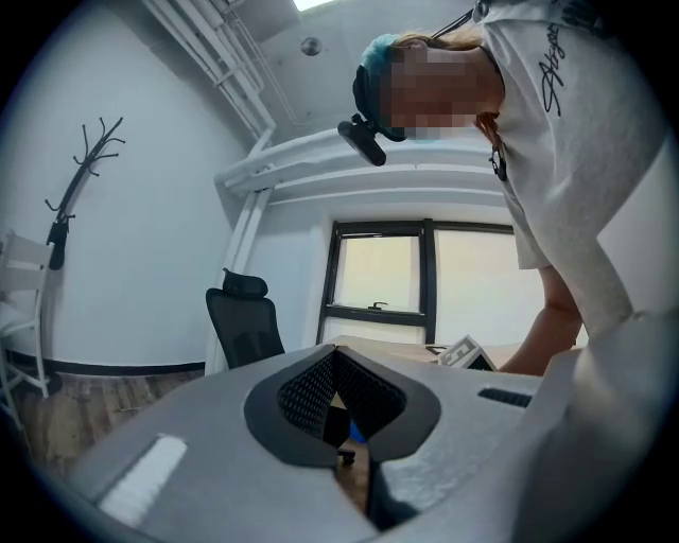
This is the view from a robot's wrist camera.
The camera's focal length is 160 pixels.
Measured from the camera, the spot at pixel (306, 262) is 1.33m away.
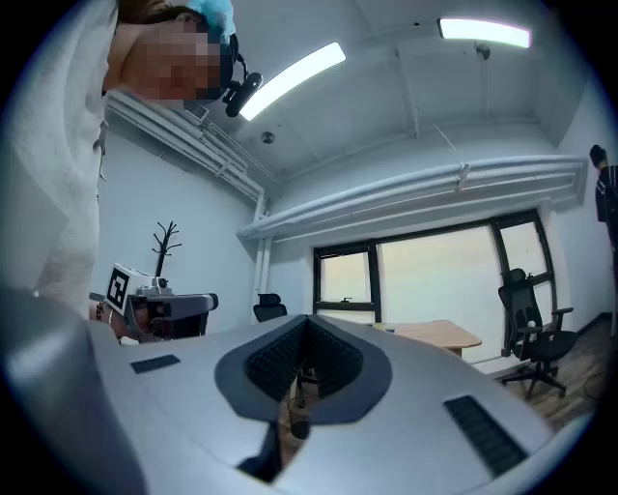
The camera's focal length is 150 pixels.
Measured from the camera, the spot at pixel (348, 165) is 2.10m away.
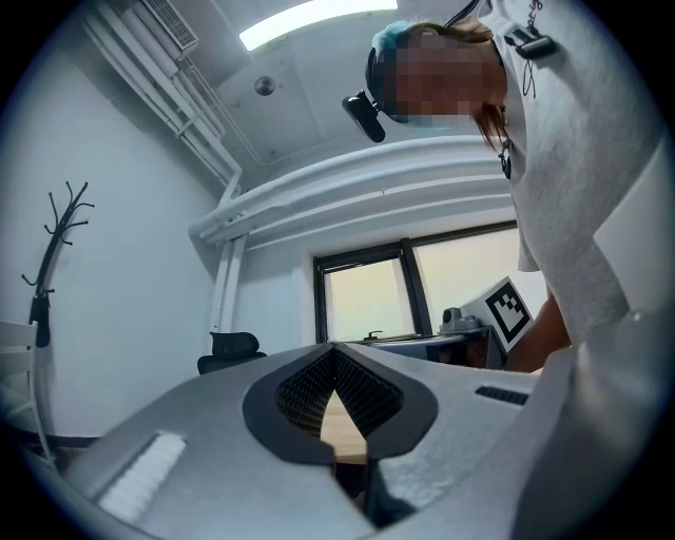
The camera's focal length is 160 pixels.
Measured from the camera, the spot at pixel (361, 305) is 1.45m away.
